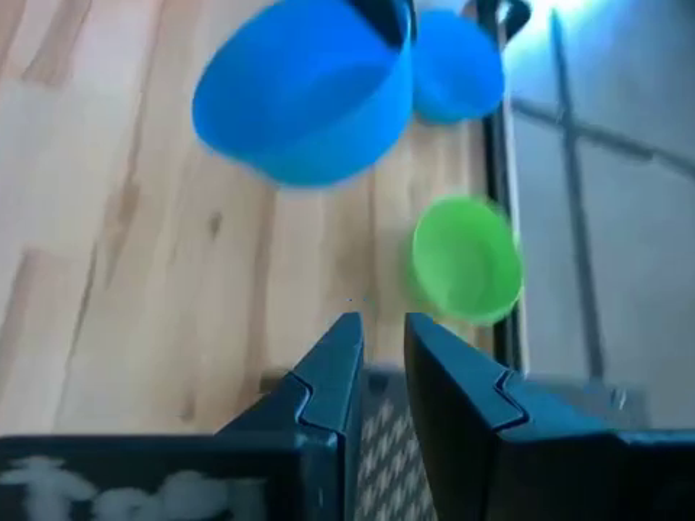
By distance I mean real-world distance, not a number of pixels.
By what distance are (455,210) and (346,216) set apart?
10.3 cm

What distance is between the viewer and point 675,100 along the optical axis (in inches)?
92.11

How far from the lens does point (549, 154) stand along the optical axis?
6.127 feet

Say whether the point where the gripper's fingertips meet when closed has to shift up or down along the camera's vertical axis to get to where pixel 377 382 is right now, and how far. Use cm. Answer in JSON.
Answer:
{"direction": "down", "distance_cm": 4.4}

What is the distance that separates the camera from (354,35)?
0.267 metres

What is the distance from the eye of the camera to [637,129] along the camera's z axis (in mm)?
2147

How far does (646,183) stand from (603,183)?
0.932 feet

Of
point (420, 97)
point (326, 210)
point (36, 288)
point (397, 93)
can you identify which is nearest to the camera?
point (397, 93)

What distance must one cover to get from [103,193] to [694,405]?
218.3 centimetres

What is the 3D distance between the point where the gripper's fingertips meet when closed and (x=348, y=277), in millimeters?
311

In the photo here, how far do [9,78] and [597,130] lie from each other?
2187 millimetres

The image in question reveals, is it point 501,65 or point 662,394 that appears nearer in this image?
point 501,65

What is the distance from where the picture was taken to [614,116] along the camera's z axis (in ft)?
6.917

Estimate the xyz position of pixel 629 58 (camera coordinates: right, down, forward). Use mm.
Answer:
(1391, -997, 2291)

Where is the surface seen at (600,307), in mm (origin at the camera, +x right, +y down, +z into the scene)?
(944, 176, 1746)

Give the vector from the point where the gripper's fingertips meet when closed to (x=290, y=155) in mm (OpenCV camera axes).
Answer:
(-36, -64, 98)

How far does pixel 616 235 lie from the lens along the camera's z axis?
1891 millimetres

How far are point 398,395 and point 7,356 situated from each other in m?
0.258

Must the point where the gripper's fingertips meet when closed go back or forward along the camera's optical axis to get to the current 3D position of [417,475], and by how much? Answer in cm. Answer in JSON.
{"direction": "forward", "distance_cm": 12.6}

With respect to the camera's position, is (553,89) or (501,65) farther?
(553,89)

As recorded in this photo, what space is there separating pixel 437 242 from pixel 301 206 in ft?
0.456

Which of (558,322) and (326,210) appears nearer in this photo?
(326,210)

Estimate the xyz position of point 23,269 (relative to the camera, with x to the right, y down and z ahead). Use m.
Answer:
(-0.224, 0.007, 0.325)

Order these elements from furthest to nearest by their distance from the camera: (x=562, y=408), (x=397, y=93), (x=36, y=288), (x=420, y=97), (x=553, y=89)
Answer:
(x=553, y=89) → (x=420, y=97) → (x=36, y=288) → (x=397, y=93) → (x=562, y=408)

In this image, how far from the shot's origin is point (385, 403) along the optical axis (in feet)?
0.784

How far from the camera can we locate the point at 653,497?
0.116ft

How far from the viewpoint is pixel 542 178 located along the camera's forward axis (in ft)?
5.940
